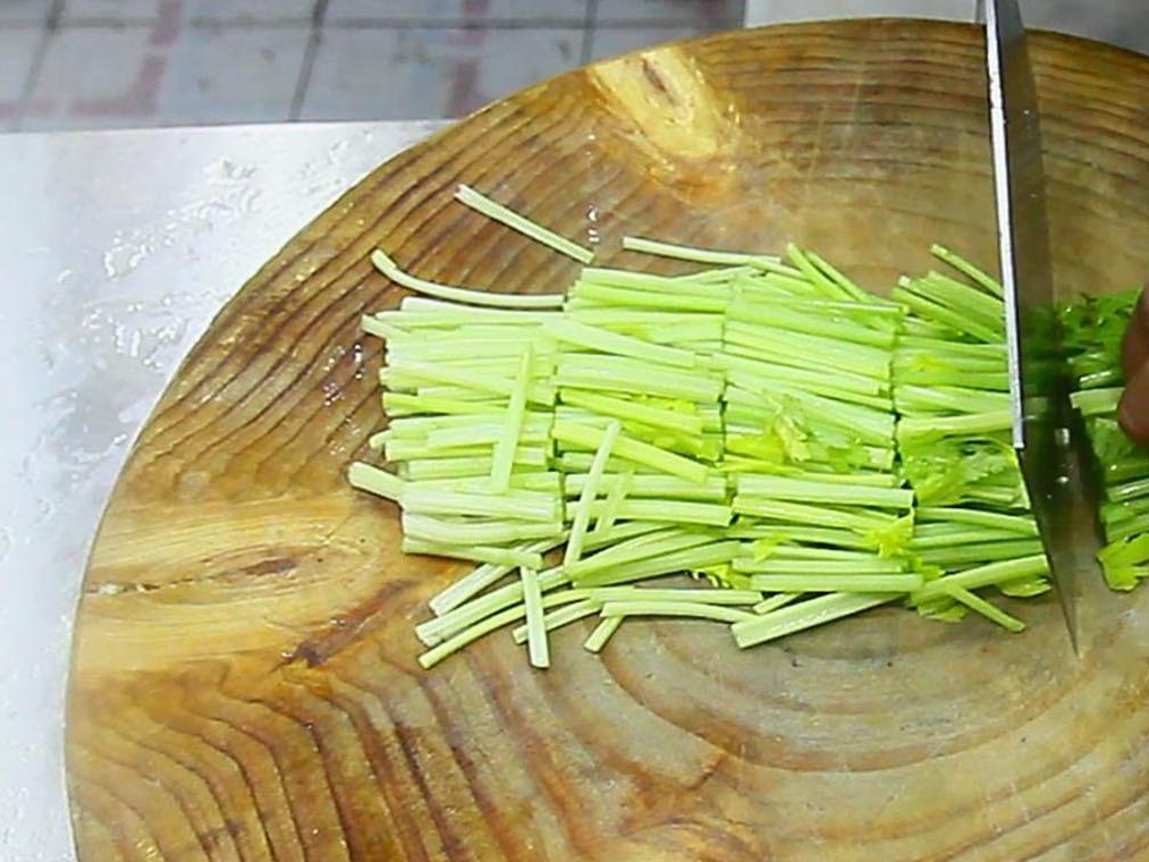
What's the 3D distance the knife at (1035, 303) to the chopped celery stick at (459, 292)? 171 millimetres
What would you say the width of the pile of cut celery at (701, 442) is? 101 millimetres
How much does the pile of cut celery at (701, 442) measure along its longest side? 180 millimetres
How long is the chopped celery stick at (459, 292) at its longest point? 58 millimetres
Let me know the depth of the chopped celery stick at (459, 292). 673 millimetres
